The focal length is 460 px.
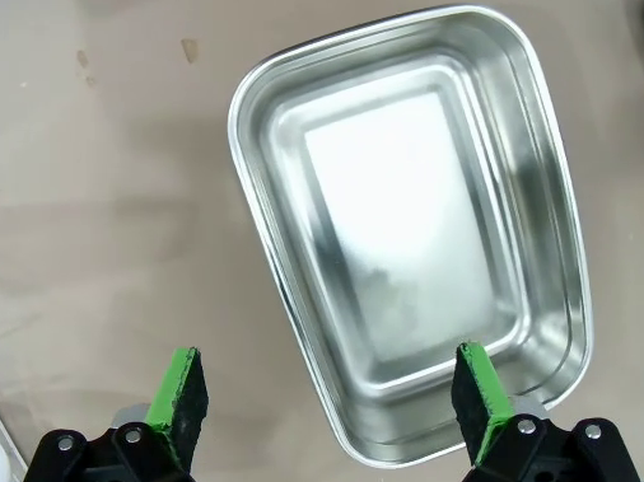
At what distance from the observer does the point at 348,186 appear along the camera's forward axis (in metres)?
0.222

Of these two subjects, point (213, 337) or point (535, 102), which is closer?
point (535, 102)

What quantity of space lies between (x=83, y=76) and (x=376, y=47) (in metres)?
0.148

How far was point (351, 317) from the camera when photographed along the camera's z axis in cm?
23.6

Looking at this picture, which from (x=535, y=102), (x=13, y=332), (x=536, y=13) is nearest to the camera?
(x=535, y=102)

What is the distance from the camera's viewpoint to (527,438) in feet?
0.292

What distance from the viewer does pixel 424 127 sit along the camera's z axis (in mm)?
218

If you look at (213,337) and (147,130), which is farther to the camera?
(213,337)

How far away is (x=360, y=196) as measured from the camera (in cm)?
22.4

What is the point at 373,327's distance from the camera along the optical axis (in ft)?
0.780

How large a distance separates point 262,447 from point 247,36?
224 mm

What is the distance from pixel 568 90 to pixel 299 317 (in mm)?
186

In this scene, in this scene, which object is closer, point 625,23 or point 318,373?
point 318,373

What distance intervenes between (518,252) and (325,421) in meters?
0.142

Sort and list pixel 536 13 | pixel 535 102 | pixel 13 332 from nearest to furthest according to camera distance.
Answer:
pixel 535 102
pixel 536 13
pixel 13 332

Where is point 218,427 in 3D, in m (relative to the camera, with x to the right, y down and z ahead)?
(-0.059, 0.108, 0.247)

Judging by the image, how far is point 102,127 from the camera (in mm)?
211

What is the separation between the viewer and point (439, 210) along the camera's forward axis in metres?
0.227

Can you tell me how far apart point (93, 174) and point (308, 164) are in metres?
0.111

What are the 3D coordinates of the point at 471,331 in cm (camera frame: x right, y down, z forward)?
(8.2, 5.0, 24.1)

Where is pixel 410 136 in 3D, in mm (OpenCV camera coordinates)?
(43, -51, 219)

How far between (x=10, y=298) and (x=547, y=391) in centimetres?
29.7

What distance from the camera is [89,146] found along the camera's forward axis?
0.698 ft
